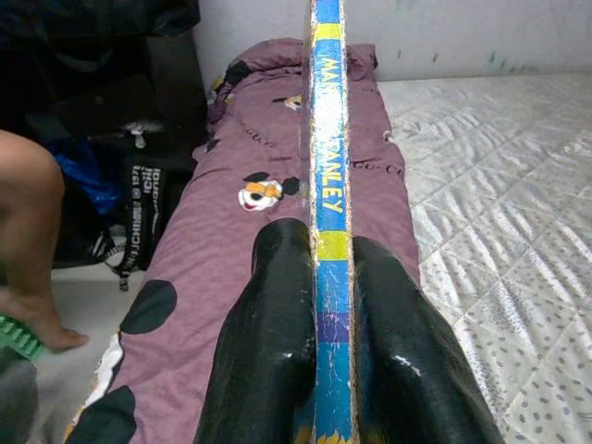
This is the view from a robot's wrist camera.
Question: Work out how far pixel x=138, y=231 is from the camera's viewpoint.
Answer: 106.9 centimeters.

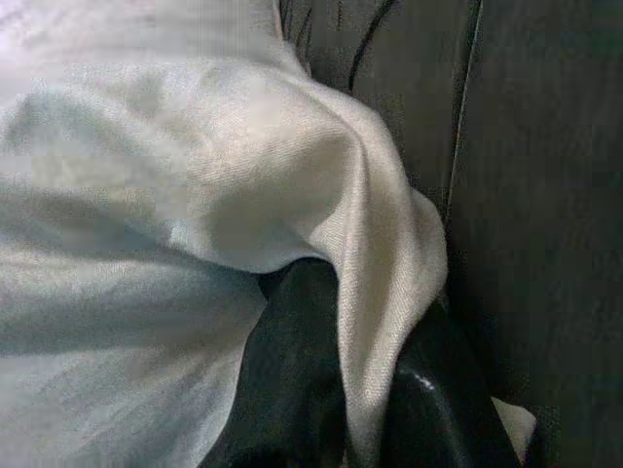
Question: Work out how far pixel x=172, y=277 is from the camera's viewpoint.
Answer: 7.9 centimeters.

